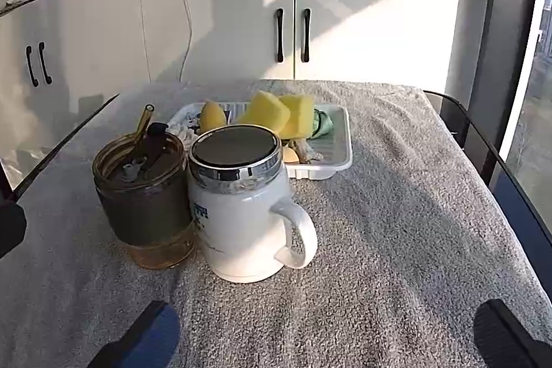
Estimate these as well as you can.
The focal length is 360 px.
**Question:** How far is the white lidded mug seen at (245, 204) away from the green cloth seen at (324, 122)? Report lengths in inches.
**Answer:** 11.0 in

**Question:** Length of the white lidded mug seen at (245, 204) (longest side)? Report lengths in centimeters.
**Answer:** 14.0 cm

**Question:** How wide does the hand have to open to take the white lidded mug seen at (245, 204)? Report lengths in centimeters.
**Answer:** 8.5 cm

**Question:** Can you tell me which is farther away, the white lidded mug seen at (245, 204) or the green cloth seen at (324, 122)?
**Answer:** The green cloth

